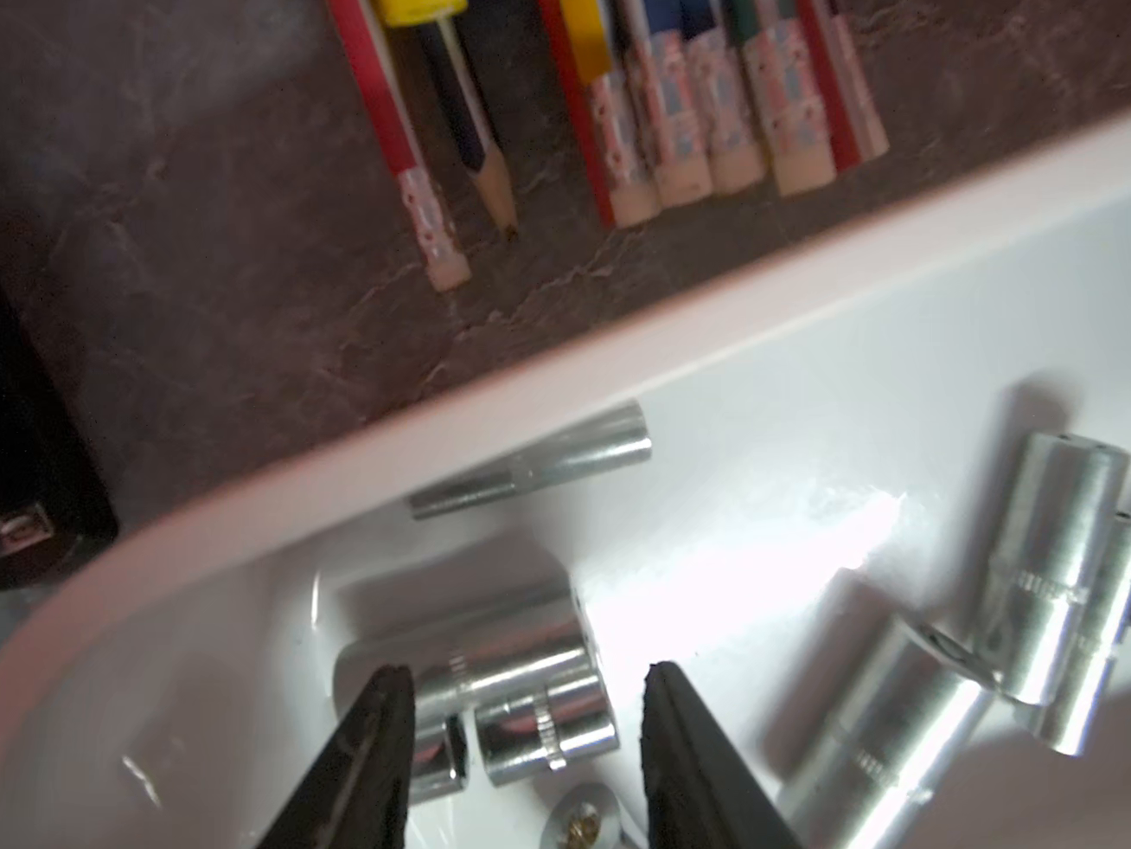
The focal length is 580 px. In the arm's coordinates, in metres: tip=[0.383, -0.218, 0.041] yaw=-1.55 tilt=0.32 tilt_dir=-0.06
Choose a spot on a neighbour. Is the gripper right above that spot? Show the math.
Neighbour: at (511, 666)
Where the gripper would land: (524, 646)
Offset right in the picture: about -0.002 m
Offset up in the picture: about -0.003 m
Picture right, in the arm's axes = (cos(yaw), sin(yaw)) = (cos(-1.55), sin(-1.55)) = (0.021, -1.000)
Picture up, in the arm's axes = (-sin(yaw), cos(yaw)) = (1.000, 0.021)
Move = offset right * picture right + offset up * picture up = -0.002 * (0.021, -1.000) + (-0.003) * (1.000, 0.021) = (-0.003, 0.002) m
Goal = tip + move = (0.383, -0.218) + (-0.003, 0.002) = (0.380, -0.216) m
Length of the move = sqrt((-0.003)^2 + 0.002^2) = 0.004 m
Lined up (within 0.02 m)? 0.004 < 0.02, so yes
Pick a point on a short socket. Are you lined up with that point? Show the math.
Short socket: at (546, 734)
Where the gripper would land: (524, 646)
Offset right in the picture: about 0.005 m
Offset up in the picture: about -0.016 m
Picture right, in the arm's axes = (cos(yaw), sin(yaw)) = (cos(-1.55), sin(-1.55)) = (0.021, -1.000)
Picture up, in the arm's axes = (-sin(yaw), cos(yaw)) = (1.000, 0.021)
Move = offset right * picture right + offset up * picture up = 0.005 * (0.021, -1.000) + (-0.016) * (1.000, 0.021) = (-0.016, -0.005) m
Goal = tip + move = (0.383, -0.218) + (-0.016, -0.005) = (0.367, -0.223) m
Length of the move = sqrt((-0.016)^2 + (-0.005)^2) = 0.017 m
Lined up (within 0.02 m)? 0.017 < 0.02, so yes
